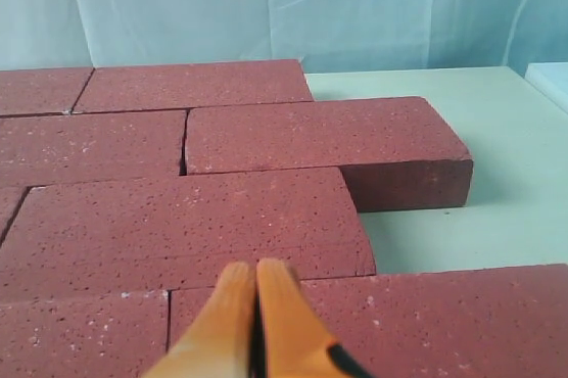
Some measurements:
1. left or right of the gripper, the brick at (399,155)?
Right, I think.
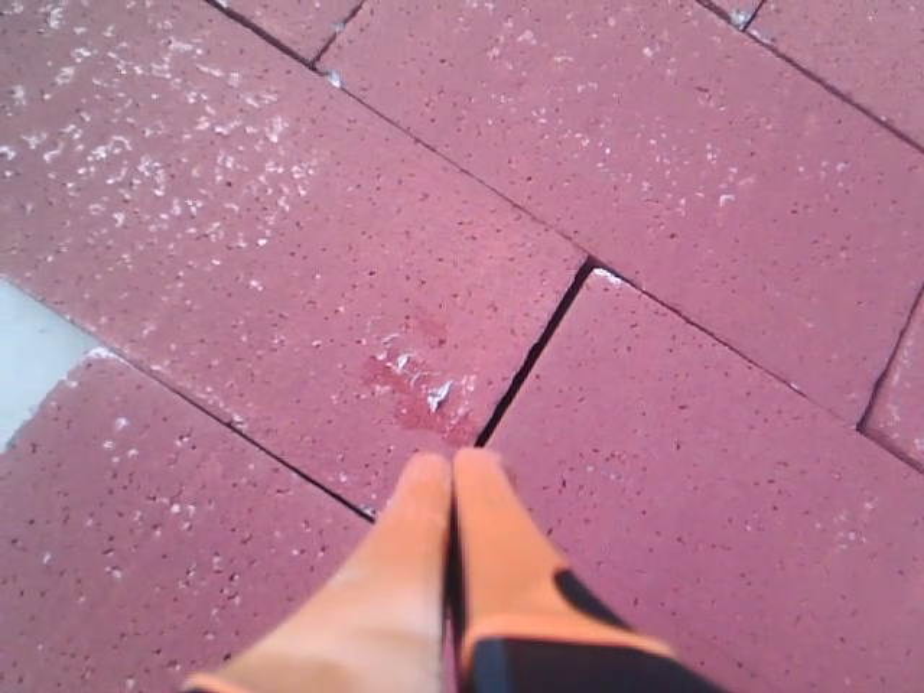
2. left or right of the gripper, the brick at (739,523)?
Right, I think.
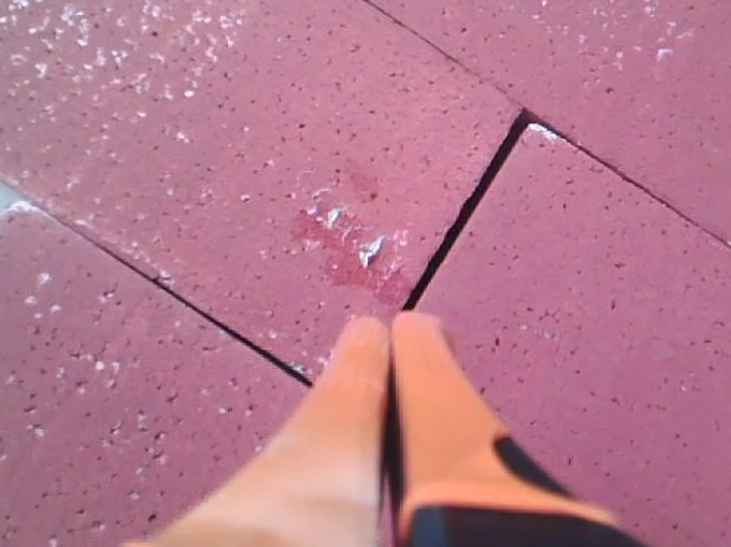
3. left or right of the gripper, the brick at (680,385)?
Right, I think.
